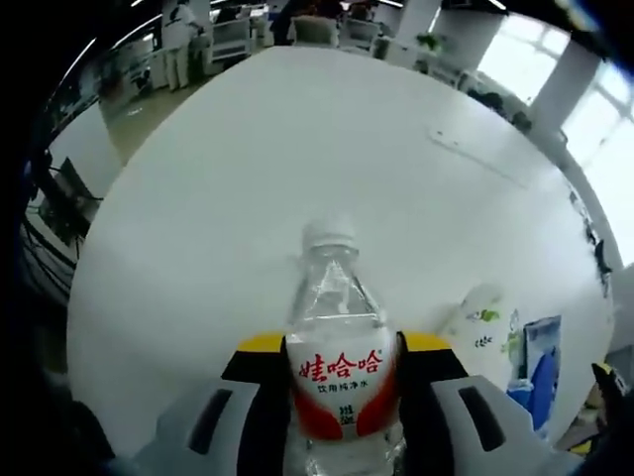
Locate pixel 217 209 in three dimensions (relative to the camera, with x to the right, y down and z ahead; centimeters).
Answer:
(-10.6, -3.0, 16.1)

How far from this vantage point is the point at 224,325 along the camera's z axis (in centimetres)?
12.2

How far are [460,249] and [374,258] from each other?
0.324 ft

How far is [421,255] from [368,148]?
14.3 cm

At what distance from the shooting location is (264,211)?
16.9 centimetres

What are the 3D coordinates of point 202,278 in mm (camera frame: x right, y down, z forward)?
(-102, 26, 133)

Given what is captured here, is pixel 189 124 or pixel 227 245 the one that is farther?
pixel 189 124

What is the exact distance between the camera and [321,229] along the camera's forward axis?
6.46 inches

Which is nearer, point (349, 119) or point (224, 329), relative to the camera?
point (224, 329)

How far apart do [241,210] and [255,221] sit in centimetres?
1.8

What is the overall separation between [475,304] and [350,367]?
0.323 feet

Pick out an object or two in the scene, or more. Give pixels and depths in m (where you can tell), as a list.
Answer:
- water bottle [337, 347]
- table [248, 198]: 0.172 m

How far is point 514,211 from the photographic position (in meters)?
0.26

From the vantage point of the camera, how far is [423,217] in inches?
7.87

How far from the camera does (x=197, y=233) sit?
148 mm

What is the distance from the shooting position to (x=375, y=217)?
0.615 ft

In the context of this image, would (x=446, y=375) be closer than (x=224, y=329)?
Yes

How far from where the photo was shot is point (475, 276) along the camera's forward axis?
180 millimetres
